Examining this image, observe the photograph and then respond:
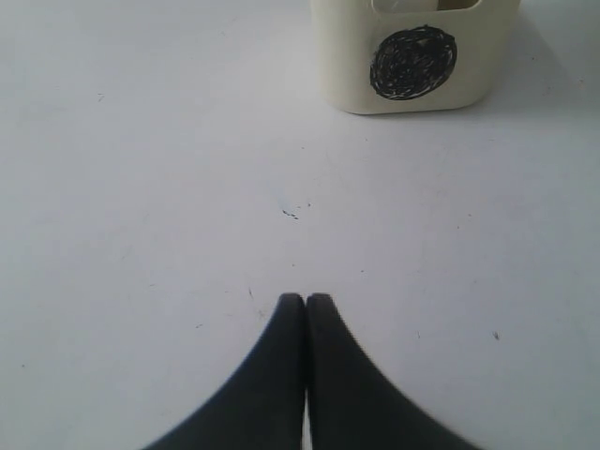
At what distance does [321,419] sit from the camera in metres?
0.069

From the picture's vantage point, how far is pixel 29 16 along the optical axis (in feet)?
2.073

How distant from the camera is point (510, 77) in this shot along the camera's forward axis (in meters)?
0.439

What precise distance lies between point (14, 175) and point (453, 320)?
1.119ft

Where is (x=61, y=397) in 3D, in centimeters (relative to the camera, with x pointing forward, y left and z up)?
(23.2, 11.8, -9.7)

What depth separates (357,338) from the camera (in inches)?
9.74

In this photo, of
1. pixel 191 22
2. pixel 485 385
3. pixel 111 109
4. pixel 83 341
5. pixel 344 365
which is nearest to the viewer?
pixel 344 365

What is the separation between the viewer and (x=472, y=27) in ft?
1.094

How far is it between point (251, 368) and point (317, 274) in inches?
7.95

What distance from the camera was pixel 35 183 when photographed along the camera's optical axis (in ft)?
1.184

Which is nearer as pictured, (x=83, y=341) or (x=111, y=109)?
(x=83, y=341)

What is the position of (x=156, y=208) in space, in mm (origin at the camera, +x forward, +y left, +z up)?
(332, 102, -3)

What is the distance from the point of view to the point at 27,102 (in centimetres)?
45.6

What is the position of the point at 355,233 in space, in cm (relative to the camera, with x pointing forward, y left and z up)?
(30.4, -3.8, -2.0)

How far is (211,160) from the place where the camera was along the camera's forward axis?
37.2cm

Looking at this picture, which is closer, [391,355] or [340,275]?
[391,355]

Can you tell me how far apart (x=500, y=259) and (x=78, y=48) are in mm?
511

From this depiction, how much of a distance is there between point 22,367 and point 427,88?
0.330 meters

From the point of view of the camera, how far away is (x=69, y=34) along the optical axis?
0.578m

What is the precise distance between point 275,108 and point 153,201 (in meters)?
0.150

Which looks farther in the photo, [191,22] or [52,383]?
[191,22]

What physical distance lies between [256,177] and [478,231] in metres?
0.162

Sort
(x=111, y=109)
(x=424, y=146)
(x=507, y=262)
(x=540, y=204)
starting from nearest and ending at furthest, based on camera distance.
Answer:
(x=507, y=262) → (x=540, y=204) → (x=424, y=146) → (x=111, y=109)
